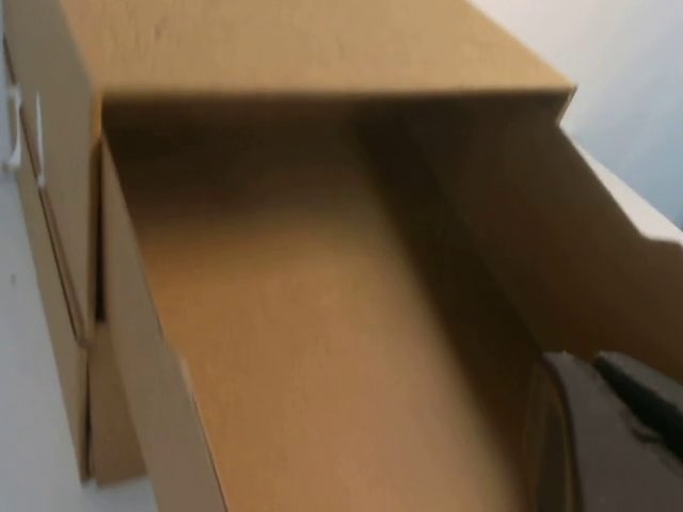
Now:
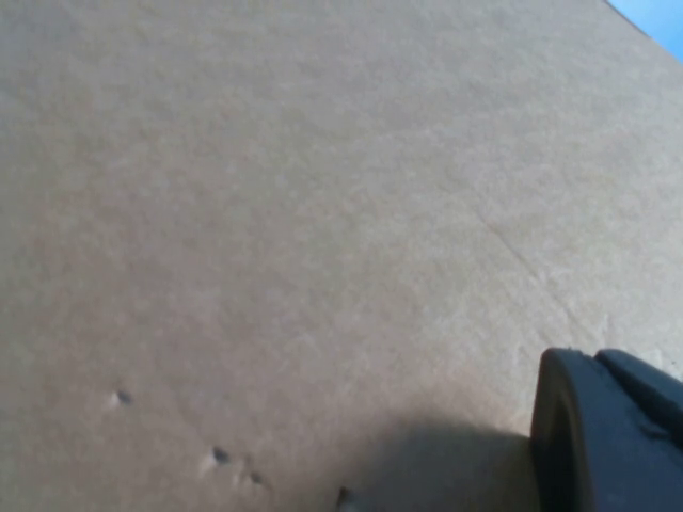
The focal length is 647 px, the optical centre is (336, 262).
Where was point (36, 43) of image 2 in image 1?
out of view
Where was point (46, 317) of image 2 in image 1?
out of view
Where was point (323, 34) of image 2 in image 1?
out of view
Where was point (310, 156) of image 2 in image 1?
out of view
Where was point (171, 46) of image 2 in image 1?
out of view
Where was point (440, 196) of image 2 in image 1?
out of view
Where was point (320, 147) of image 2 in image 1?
out of view
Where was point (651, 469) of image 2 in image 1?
on the gripper
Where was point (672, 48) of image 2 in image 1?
out of view
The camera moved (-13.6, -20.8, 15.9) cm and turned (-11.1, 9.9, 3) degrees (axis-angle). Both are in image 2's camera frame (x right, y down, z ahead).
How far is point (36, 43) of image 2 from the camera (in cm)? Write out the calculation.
In image 1: out of view, so can't triangulate
Depth ≈ 14.6 cm
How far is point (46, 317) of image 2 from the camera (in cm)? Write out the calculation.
In image 1: out of view, so can't triangulate
Depth ≈ 10.7 cm
